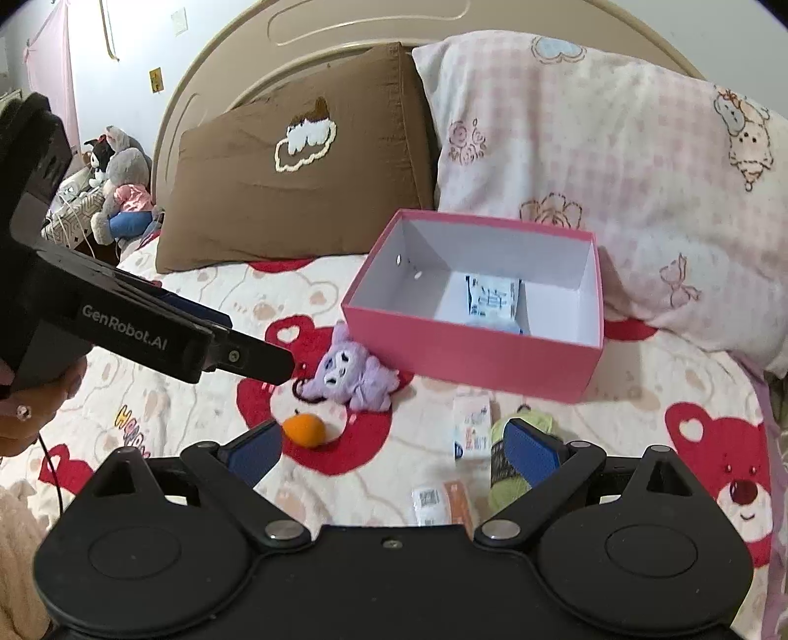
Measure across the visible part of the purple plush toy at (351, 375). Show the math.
Real size ≈ 9.6 cm
Edge pixels: (321, 359), (390, 397)
Apparent size = √((390 - 321)² + (397 - 359)²) = 79 px
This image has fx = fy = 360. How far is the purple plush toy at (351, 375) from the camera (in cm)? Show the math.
Distance from the camera = focal length × real size / apparent size = 360 × 9.6 / 79 = 43.7 cm
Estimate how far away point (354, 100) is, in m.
0.491
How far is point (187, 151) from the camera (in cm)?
68.3
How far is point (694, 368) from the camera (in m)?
0.379
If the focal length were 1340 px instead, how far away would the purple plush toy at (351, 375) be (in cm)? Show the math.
Distance from the camera = focal length × real size / apparent size = 1340 × 9.6 / 79 = 162.8 cm
